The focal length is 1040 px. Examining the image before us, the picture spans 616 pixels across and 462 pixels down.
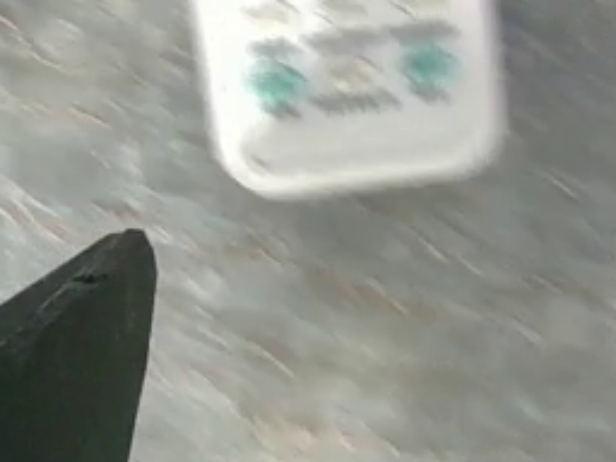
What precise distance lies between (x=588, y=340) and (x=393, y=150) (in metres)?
0.063

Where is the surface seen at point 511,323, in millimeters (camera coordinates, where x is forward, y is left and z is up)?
(207, -41, -18)

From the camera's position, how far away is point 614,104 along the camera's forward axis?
0.192m

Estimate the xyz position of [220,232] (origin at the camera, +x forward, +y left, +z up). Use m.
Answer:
(0.205, 0.016, 0.000)

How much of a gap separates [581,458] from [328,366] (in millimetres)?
56

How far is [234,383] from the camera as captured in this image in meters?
0.214

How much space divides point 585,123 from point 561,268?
0.029 metres

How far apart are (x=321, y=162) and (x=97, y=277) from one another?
0.200 feet

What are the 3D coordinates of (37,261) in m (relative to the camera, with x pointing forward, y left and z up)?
(0.209, 0.052, -0.005)

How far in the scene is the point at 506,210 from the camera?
19.9 centimetres

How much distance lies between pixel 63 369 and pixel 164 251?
9.4cm

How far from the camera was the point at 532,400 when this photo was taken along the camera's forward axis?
0.694ft

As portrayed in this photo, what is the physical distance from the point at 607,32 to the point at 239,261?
83 mm

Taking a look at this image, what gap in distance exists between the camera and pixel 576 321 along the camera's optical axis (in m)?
0.206

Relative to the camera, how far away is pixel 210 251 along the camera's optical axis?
0.676 ft

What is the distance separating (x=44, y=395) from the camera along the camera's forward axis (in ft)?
0.349

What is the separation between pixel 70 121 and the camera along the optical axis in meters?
0.200

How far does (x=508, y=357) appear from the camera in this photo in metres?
0.209
